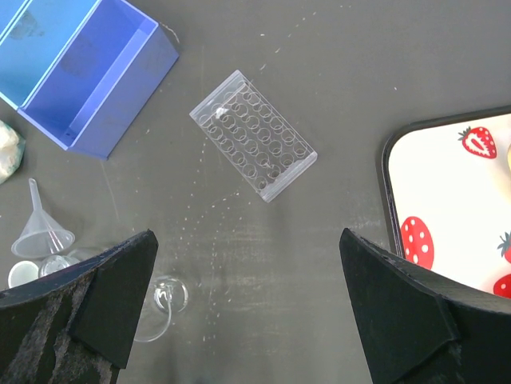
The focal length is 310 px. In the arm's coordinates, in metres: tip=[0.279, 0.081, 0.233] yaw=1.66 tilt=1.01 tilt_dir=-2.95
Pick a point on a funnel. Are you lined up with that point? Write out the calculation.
Funnel: at (43, 238)
Spot straight below the gripper: (280, 236)
Offset right in the picture ≈ -0.290 m
Offset up in the picture ≈ -0.003 m
Picture right, in the arm's axes = (cos(yaw), sin(yaw)) = (cos(1.66), sin(1.66)) = (-0.089, 0.996)
Picture up, in the arm's axes = (-sin(yaw), cos(yaw)) = (-0.996, -0.089)
Move = offset right × picture right + offset up × picture up = -0.290 × (-0.089, 0.996) + (-0.003) × (-0.996, -0.089) = (0.029, -0.289) m
New position = tip + move = (0.279, 0.081) + (0.029, -0.289) = (0.308, -0.208) m
Length of the move = √(0.029² + (-0.289)²) = 0.290 m
Lined up (within 0.02 m)? 0.290 ≥ 0.02, so no
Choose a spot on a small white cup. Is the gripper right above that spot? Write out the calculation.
Small white cup: at (24, 272)
Spot straight below the gripper: (280, 236)
Offset right in the picture ≈ -0.306 m
Offset up in the picture ≈ -0.045 m
Picture right, in the arm's axes = (cos(yaw), sin(yaw)) = (cos(1.66), sin(1.66)) = (-0.089, 0.996)
Picture up, in the arm's axes = (-sin(yaw), cos(yaw)) = (-0.996, -0.089)
Move = offset right × picture right + offset up × picture up = -0.306 × (-0.089, 0.996) + (-0.045) × (-0.996, -0.089) = (0.072, -0.301) m
New position = tip + move = (0.279, 0.081) + (0.072, -0.301) = (0.351, -0.220) m
Length of the move = √(0.072² + (-0.301)²) = 0.309 m
Lined up (within 0.02 m)? 0.309 ≥ 0.02, so no
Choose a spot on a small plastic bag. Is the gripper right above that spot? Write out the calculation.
Small plastic bag: at (11, 142)
Spot straight below the gripper: (280, 236)
Offset right in the picture ≈ -0.349 m
Offset up in the picture ≈ 0.121 m
Picture right, in the arm's axes = (cos(yaw), sin(yaw)) = (cos(1.66), sin(1.66)) = (-0.089, 0.996)
Picture up, in the arm's axes = (-sin(yaw), cos(yaw)) = (-0.996, -0.089)
Move = offset right × picture right + offset up × picture up = -0.349 × (-0.089, 0.996) + 0.121 × (-0.996, -0.089) = (-0.089, -0.358) m
New position = tip + move = (0.279, 0.081) + (-0.089, -0.358) = (0.190, -0.277) m
Length of the move = √((-0.089)² + (-0.358)²) = 0.369 m
Lined up (within 0.02 m)? 0.369 ≥ 0.02, so no
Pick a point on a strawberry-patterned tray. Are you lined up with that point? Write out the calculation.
Strawberry-patterned tray: at (448, 174)
Spot straight below the gripper: (280, 236)
Offset right in the picture ≈ 0.184 m
Offset up in the picture ≈ 0.068 m
Picture right, in the arm's axes = (cos(yaw), sin(yaw)) = (cos(1.66), sin(1.66)) = (-0.089, 0.996)
Picture up, in the arm's axes = (-sin(yaw), cos(yaw)) = (-0.996, -0.089)
Move = offset right × picture right + offset up × picture up = 0.184 × (-0.089, 0.996) + 0.068 × (-0.996, -0.089) = (-0.084, 0.177) m
New position = tip + move = (0.279, 0.081) + (-0.084, 0.177) = (0.195, 0.258) m
Length of the move = √((-0.084)² + 0.177²) = 0.196 m
Lined up (within 0.02 m)? 0.196 ≥ 0.02, so no
